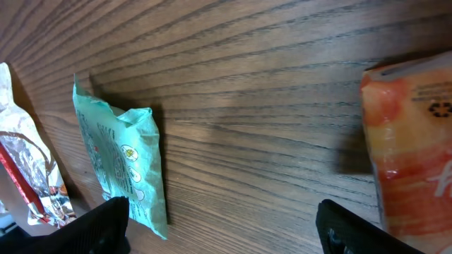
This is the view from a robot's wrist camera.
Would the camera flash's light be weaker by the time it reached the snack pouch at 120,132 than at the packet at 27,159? No
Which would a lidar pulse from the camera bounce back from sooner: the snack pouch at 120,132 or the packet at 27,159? The snack pouch
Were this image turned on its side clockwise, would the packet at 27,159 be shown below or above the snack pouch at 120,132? Above
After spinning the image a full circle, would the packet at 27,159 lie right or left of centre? Left
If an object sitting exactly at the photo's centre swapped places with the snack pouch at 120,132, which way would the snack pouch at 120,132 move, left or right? Right
